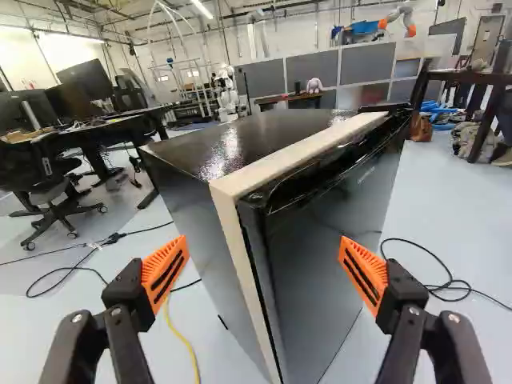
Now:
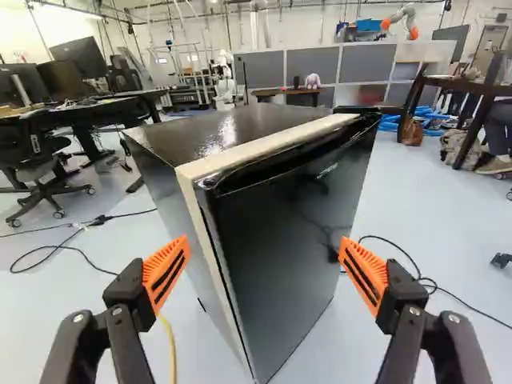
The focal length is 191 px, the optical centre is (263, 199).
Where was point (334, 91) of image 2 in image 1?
[335, 94]
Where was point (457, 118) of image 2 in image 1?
[464, 111]
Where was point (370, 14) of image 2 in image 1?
[364, 15]
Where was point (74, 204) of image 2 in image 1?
[87, 223]
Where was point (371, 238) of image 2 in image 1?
[394, 241]
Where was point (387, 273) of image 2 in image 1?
on the gripper
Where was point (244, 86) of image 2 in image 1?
[246, 95]
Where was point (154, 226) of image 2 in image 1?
[167, 241]
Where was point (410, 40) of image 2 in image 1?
[408, 37]
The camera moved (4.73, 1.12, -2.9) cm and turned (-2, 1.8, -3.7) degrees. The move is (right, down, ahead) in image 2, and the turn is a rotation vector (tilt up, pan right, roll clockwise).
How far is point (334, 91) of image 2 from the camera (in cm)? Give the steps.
Same point in image 1: (335, 94)
Lens distortion: small
With the camera's turn undone = (335, 94) rotated by (2, -1.8, 3.7) degrees = (336, 91)
Shift in x = 336 - 334 = 2 px, too small to triangulate
Estimated depth: about 322.1 cm
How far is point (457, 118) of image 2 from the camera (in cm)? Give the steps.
Same point in image 1: (464, 111)
Lens distortion: too large to triangulate
Estimated depth: about 280.7 cm
